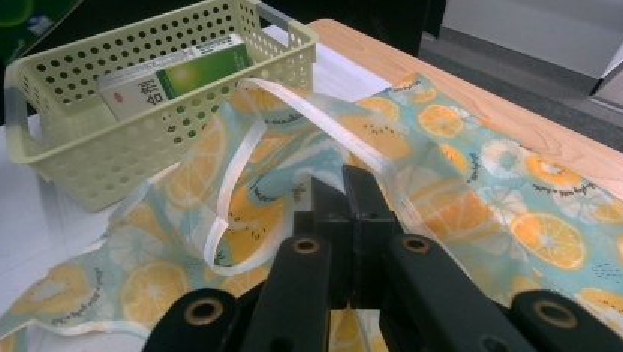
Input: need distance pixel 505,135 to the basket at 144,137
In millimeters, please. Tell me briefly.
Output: That's roughly 344 millimeters.
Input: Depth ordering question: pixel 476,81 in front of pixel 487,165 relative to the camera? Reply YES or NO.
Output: NO
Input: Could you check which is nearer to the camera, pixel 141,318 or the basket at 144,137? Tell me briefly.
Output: It's pixel 141,318.
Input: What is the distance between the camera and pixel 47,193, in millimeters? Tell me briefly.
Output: Looks like 335 millimeters.
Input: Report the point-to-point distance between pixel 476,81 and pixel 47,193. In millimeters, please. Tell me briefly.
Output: 1511 millimeters or so.
